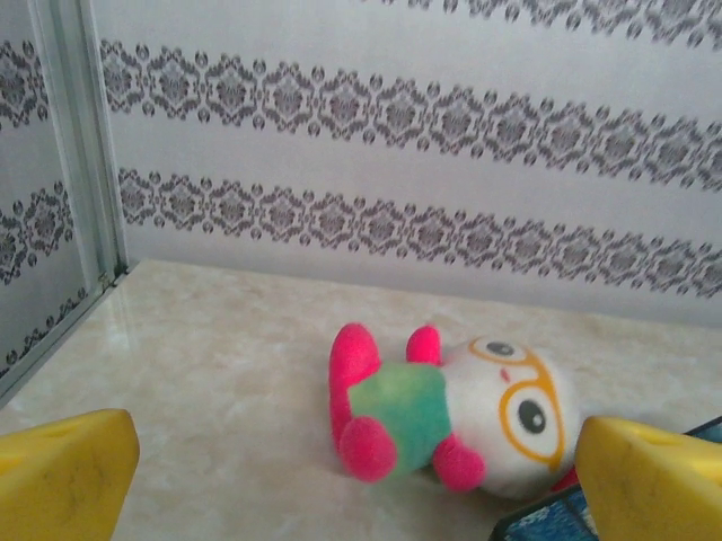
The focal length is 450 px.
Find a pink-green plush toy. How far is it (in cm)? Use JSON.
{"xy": [485, 411], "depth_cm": 30.0}
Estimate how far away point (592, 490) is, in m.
0.09
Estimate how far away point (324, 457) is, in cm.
33.4
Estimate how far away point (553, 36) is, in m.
0.43
